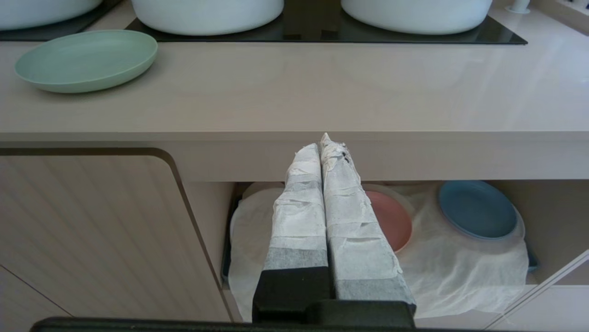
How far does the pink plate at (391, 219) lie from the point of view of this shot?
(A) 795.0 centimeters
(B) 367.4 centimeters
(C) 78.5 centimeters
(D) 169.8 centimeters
(C) 78.5 centimeters
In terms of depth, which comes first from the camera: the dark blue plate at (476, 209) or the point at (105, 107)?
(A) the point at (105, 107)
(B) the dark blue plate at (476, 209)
(A) the point at (105, 107)
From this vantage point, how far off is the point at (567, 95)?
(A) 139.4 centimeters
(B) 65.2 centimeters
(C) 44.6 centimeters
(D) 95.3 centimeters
(C) 44.6 centimeters
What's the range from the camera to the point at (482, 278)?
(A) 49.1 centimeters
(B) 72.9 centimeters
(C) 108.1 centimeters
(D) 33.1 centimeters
(B) 72.9 centimeters
